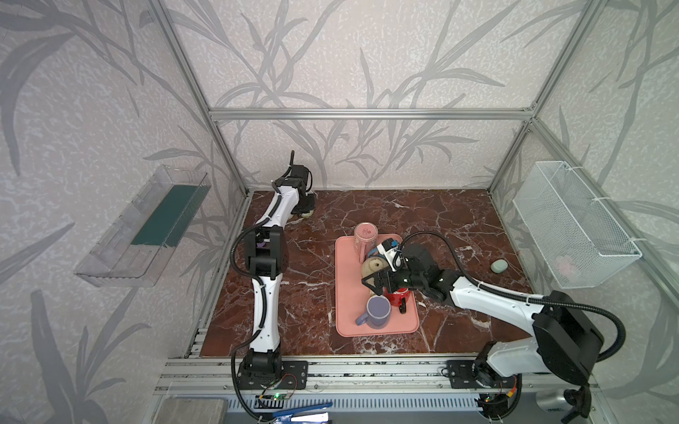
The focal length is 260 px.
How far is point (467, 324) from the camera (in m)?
0.851
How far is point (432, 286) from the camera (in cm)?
64.0
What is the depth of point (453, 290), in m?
0.591
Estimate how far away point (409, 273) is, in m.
0.712
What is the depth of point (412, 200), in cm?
121.2
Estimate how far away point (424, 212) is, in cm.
116.1
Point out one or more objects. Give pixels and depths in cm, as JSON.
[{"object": "pale green soap bar", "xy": [498, 266], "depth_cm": 95.9}, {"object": "lavender mug", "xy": [377, 314], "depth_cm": 77.8}]
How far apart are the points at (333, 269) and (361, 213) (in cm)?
29.5
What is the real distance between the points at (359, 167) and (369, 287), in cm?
60.6
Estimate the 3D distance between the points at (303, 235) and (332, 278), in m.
0.236
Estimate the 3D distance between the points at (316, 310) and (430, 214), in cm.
62.4
